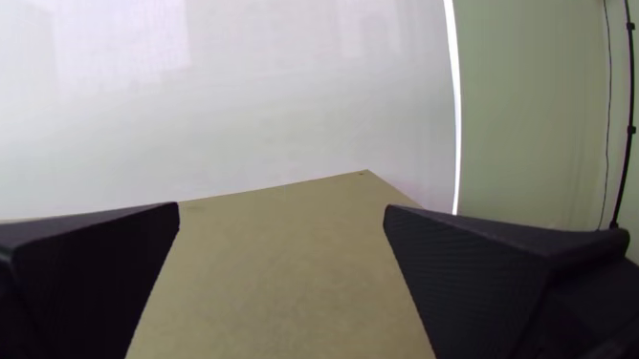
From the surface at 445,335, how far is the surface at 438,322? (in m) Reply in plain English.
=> Approximately 0.005 meters.
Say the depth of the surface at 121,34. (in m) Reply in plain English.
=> It's roughly 0.446 meters from the lens.
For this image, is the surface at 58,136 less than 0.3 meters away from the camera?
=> no
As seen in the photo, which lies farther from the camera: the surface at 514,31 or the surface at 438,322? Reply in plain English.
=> It would be the surface at 514,31.
